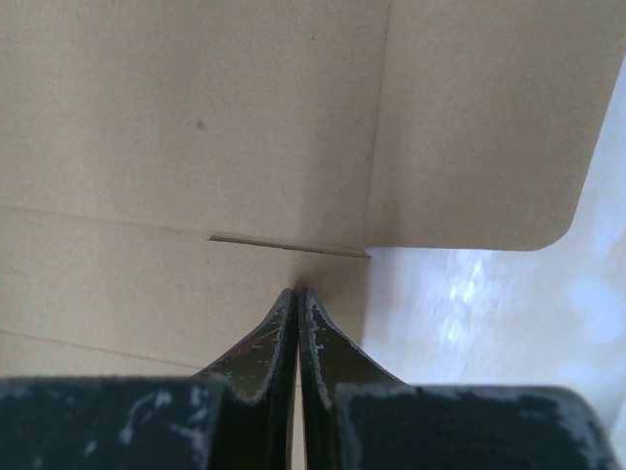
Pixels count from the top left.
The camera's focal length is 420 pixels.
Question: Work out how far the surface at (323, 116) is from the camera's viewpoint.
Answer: 0.129 m or so.

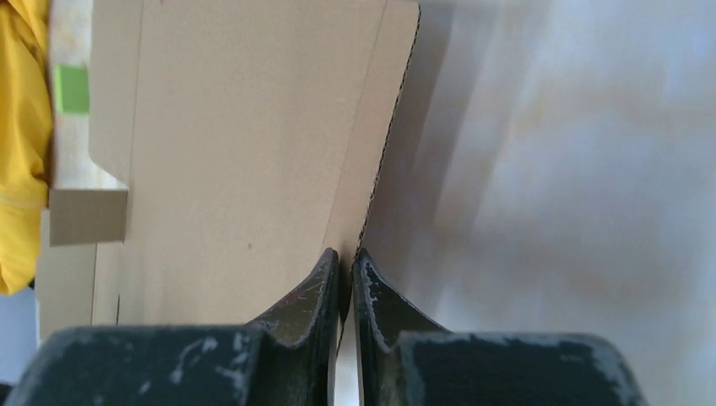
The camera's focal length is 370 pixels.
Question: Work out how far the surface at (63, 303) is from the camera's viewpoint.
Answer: 0.413 m or so.

